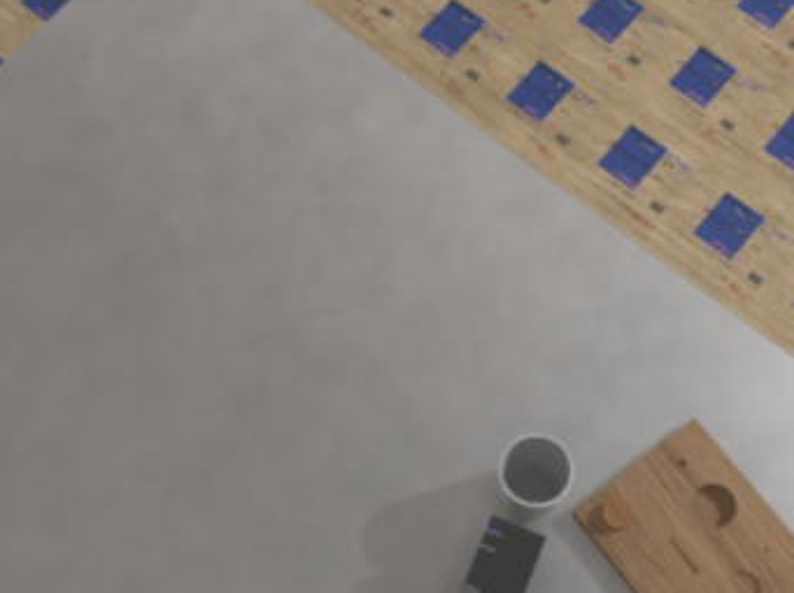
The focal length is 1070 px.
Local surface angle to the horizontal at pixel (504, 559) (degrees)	0°
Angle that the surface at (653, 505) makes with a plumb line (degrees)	90°
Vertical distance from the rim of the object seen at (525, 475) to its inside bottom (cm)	9 centimetres
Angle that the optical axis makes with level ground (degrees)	69°
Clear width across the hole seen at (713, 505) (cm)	4 centimetres
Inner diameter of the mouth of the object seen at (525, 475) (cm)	6 centimetres
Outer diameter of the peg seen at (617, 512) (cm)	3 centimetres
